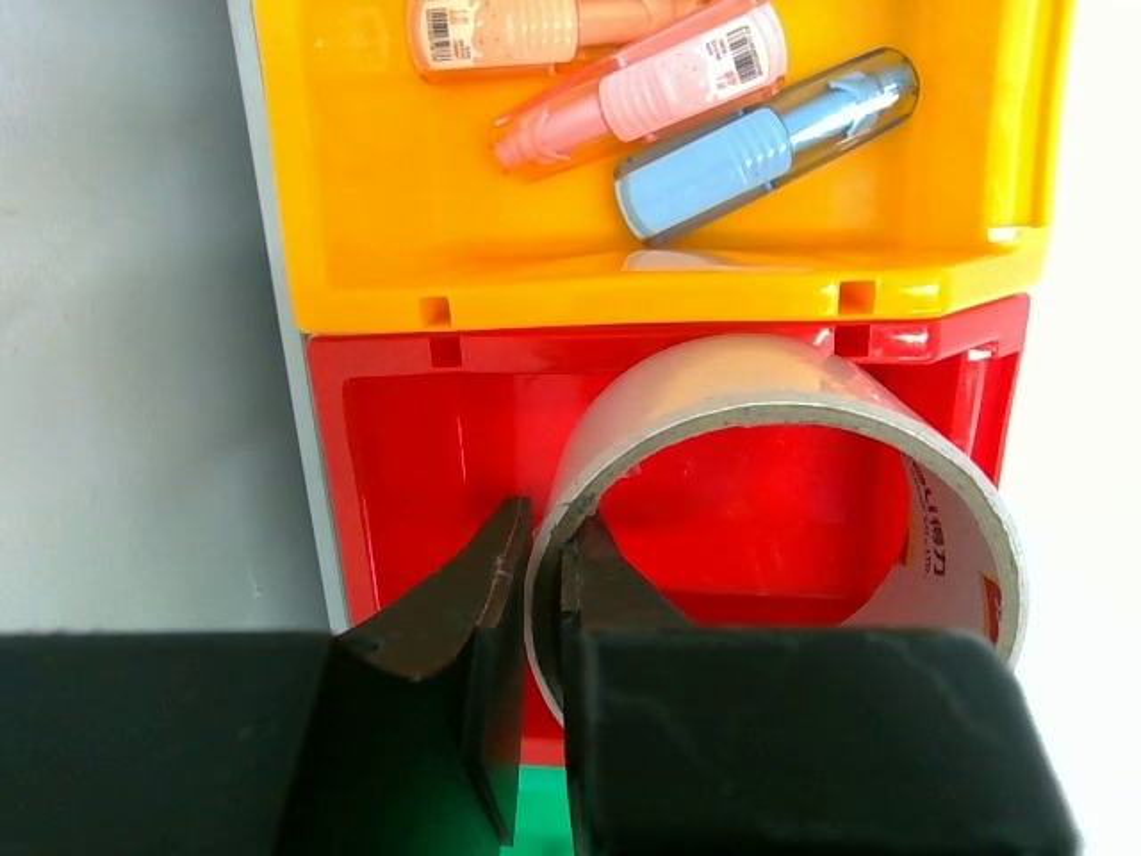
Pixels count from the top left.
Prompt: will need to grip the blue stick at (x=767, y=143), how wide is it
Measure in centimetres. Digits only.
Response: 2.1

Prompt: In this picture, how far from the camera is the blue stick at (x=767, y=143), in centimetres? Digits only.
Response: 18.9

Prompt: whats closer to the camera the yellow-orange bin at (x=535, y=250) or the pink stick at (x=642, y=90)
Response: pink stick

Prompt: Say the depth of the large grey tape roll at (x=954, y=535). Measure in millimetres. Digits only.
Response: 127

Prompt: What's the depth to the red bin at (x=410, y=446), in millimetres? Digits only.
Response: 205

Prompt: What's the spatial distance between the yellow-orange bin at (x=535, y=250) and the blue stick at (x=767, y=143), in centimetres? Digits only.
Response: 7.4

